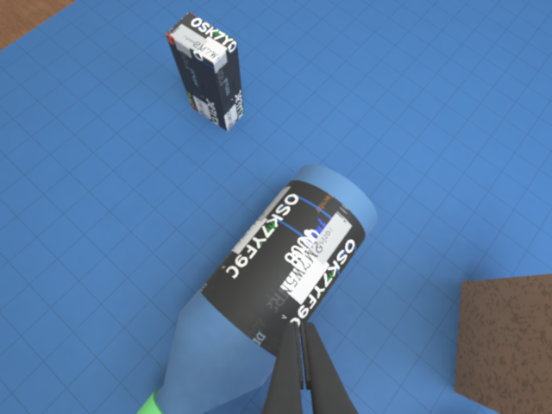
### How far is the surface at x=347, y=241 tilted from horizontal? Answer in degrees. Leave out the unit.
43

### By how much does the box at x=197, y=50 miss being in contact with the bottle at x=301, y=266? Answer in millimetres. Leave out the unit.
77

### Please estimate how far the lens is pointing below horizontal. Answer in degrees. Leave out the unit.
73

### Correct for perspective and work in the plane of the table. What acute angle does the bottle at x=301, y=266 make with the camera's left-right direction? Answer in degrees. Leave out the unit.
52

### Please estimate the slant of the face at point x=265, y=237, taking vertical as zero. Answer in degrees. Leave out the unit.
56

